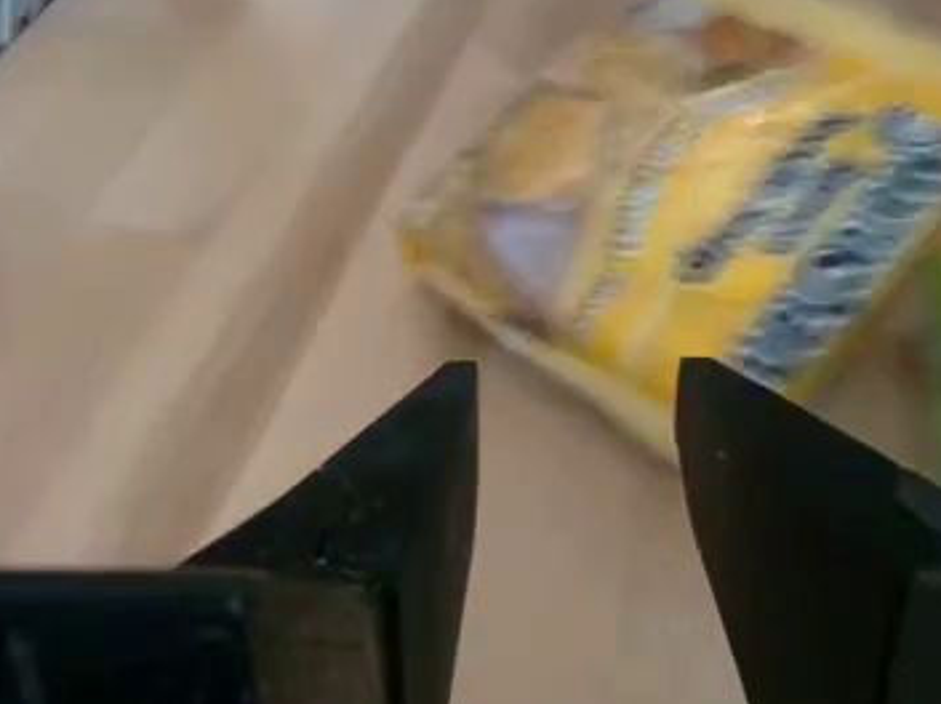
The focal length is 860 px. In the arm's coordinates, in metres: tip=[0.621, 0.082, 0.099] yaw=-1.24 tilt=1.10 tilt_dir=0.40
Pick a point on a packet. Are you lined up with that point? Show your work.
Packet: at (691, 209)
Spot straight below the gripper: (598, 628)
Gap right in the image ≈ 0.029 m
Gap up in the image ≈ 0.083 m
Image right, in the arm's axes = (cos(yaw), sin(yaw)) = (cos(-1.24), sin(-1.24)) = (0.325, -0.946)
Image up, in the arm's axes = (-sin(yaw), cos(yaw)) = (0.946, 0.325)
Move = gap right × image right + gap up × image up = 0.029 × (0.325, -0.946) + 0.083 × (0.946, 0.325) = (0.088, 0.000) m
Goal = tip + move = (0.621, 0.082) + (0.088, 0.000) = (0.709, 0.082) m
Distance to move = √(0.088² + 0.000²) = 0.088 m
Lined up (within 0.02 m)? 0.088 ≥ 0.02, so no
